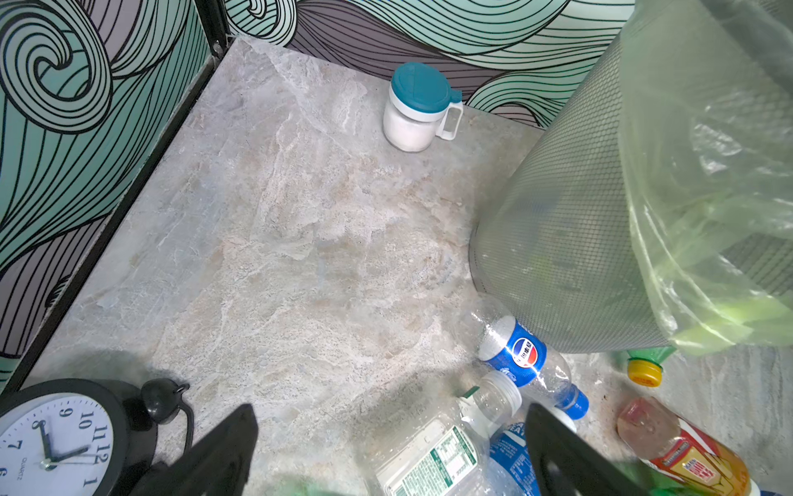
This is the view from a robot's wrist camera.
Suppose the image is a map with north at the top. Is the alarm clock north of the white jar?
no
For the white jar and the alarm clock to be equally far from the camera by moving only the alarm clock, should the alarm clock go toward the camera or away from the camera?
away from the camera
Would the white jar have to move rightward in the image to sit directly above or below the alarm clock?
no
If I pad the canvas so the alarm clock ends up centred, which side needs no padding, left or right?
right
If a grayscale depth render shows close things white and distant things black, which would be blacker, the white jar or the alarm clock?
the white jar
